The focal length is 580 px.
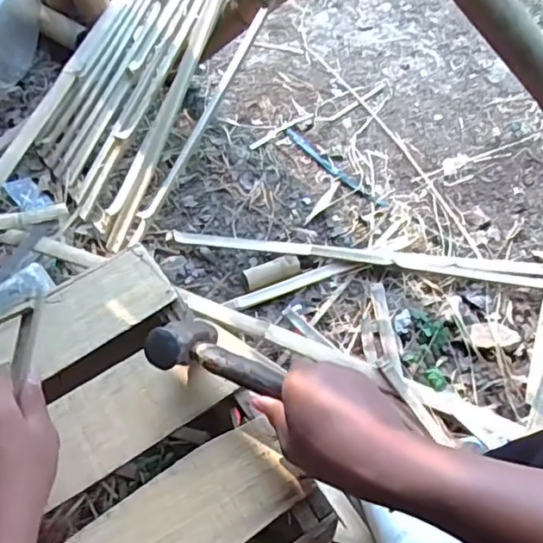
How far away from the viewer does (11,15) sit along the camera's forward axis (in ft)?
4.186

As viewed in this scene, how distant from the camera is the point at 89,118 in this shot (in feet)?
3.724

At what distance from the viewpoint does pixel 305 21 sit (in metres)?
1.429

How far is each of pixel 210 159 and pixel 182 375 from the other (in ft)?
2.252

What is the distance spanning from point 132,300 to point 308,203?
568 mm

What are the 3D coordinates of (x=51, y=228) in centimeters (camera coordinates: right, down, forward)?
(-40.7, -7.9, 106.9)

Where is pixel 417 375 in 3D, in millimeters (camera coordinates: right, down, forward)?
(231, 165, 916)

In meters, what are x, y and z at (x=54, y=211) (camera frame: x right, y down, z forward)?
(-0.381, -0.105, 1.017)

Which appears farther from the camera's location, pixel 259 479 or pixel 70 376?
pixel 70 376

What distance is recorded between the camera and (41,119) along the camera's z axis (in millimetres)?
1163

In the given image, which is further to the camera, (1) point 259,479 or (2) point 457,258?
(2) point 457,258

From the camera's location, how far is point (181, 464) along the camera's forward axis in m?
0.528

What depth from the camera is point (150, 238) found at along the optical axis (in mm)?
1076

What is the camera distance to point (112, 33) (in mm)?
1165

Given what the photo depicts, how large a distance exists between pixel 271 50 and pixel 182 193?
473 millimetres

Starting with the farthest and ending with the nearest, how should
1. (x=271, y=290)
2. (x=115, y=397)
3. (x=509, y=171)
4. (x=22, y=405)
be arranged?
(x=509, y=171)
(x=271, y=290)
(x=115, y=397)
(x=22, y=405)

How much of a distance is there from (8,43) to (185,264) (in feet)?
2.307

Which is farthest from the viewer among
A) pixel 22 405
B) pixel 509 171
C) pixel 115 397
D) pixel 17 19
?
pixel 17 19

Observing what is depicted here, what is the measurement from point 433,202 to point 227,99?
0.503m

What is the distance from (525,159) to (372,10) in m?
0.580

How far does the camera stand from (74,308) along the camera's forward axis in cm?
61.8

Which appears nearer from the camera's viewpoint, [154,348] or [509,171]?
[154,348]

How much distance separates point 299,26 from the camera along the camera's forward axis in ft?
4.668
